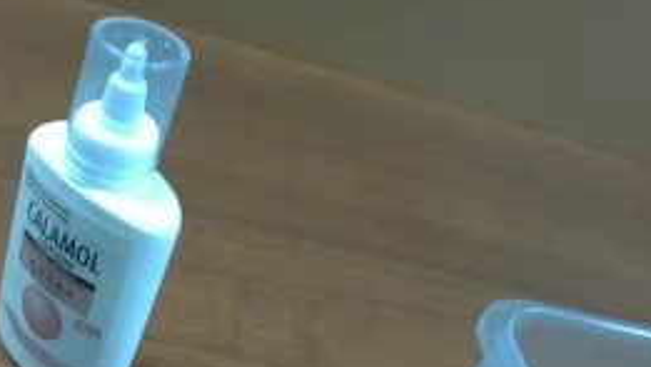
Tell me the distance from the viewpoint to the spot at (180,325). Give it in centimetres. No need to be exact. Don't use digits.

Thirty-five centimetres

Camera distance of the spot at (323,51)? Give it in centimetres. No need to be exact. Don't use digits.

Sixty-four centimetres

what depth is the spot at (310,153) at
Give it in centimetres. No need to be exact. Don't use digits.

Fifty-two centimetres

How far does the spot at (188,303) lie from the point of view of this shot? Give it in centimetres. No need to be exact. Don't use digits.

Thirty-six centimetres

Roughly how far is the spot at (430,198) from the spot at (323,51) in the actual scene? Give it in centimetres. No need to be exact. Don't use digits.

Seventeen centimetres

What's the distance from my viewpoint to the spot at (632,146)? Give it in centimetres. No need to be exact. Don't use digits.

Seventy-two centimetres

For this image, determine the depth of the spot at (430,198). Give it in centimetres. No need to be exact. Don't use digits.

Fifty-four centimetres

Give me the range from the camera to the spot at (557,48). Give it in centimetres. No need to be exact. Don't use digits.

Sixty-six centimetres

